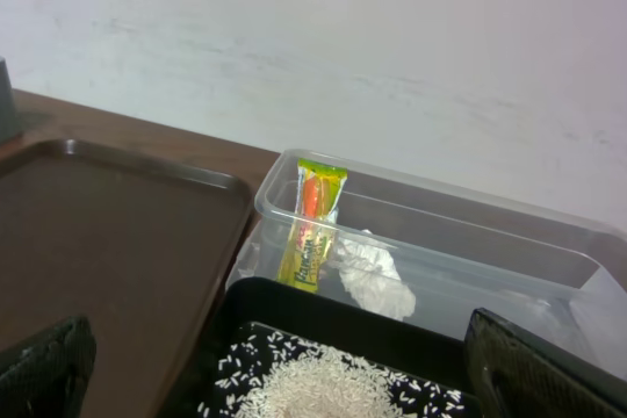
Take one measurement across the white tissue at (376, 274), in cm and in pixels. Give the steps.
Real size ≈ 4.6 cm
Opposite edges: (348, 291), (394, 264)
Apparent size = sqrt((394 - 348)^2 + (291 - 264)^2) = 53 px
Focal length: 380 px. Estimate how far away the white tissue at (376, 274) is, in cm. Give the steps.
Distance = focal length * real size / apparent size = 380 * 4.6 / 53 = 33.0 cm
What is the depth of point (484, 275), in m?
0.325
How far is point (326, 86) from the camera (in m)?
0.552
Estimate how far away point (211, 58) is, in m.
0.572
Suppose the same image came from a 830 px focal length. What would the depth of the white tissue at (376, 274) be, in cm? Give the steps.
Distance = focal length * real size / apparent size = 830 * 4.6 / 53 = 72.0 cm
